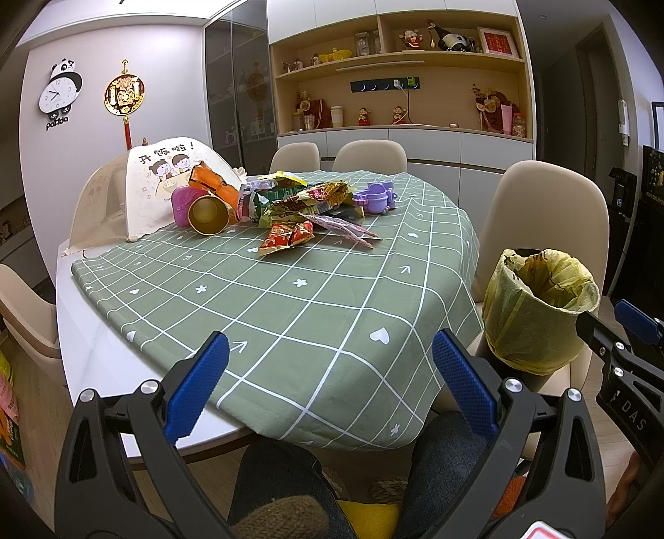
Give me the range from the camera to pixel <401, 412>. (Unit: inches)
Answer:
It's about 8.0 in away.
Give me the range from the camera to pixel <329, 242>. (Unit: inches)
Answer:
It's about 13.3 in away.
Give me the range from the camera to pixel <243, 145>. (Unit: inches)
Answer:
It's about 74.0 in away.
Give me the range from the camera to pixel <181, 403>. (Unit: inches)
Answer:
It's about 2.5 in away.
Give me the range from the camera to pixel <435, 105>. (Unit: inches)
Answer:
It's about 50.7 in away.
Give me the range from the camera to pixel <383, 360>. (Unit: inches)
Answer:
It's about 6.9 in away.
